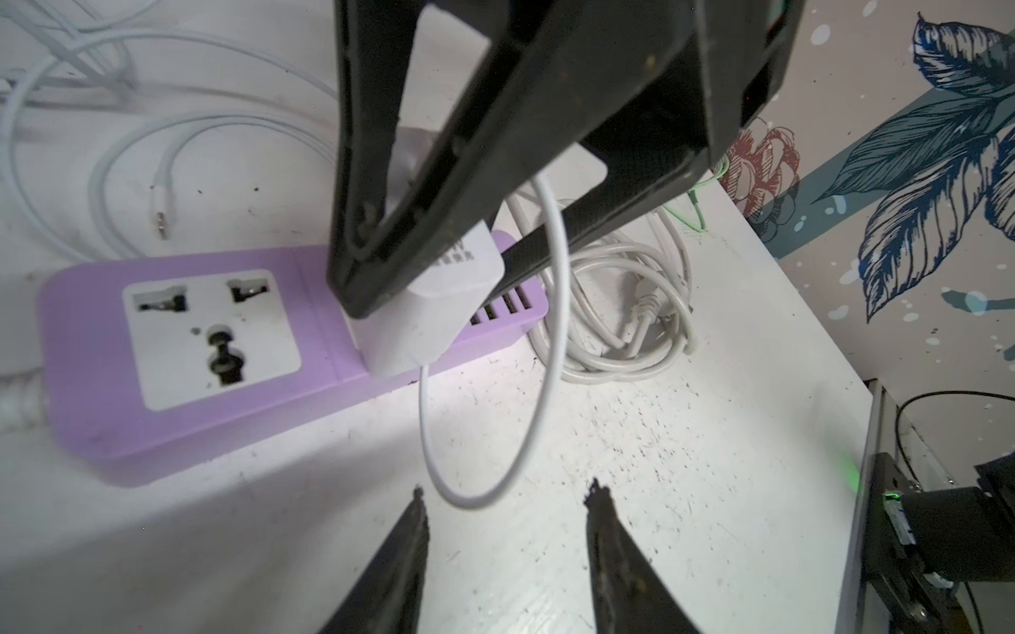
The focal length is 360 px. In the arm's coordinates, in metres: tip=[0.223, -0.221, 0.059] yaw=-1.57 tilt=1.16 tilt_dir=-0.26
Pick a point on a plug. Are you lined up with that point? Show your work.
Plug: at (434, 307)
Going straight down, the gripper lands at: (430, 535)
Error right in the picture ≈ -0.034 m
Error up in the picture ≈ 0.035 m
Picture right, in the arm's axes = (cos(yaw), sin(yaw)) = (cos(-1.57), sin(-1.57)) = (0.001, -1.000)
Picture up, in the arm's axes = (-sin(yaw), cos(yaw)) = (1.000, 0.001)
Move = error right × picture right + error up × picture up = -0.034 × (0.001, -1.000) + 0.035 × (1.000, 0.001) = (0.035, 0.034) m
Goal = tip + move = (0.223, -0.221) + (0.035, 0.034) = (0.258, -0.187) m
Length of the move = √(0.035² + 0.034²) = 0.049 m
Lined up (within 0.02 m)? 0.049 ≥ 0.02, so no
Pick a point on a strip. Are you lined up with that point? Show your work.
Strip: at (88, 395)
Going straight down, the gripper lands at: (430, 535)
Error right in the picture ≈ -0.095 m
Error up in the picture ≈ 0.019 m
Picture right, in the arm's axes = (cos(yaw), sin(yaw)) = (cos(-1.57), sin(-1.57)) = (0.001, -1.000)
Picture up, in the arm's axes = (-sin(yaw), cos(yaw)) = (1.000, 0.001)
Move = error right × picture right + error up × picture up = -0.095 × (0.001, -1.000) + 0.019 × (1.000, 0.001) = (0.019, 0.095) m
Goal = tip + move = (0.223, -0.221) + (0.019, 0.095) = (0.242, -0.126) m
Length of the move = √(0.019² + 0.095²) = 0.097 m
Lined up (within 0.02 m)? 0.097 ≥ 0.02, so no
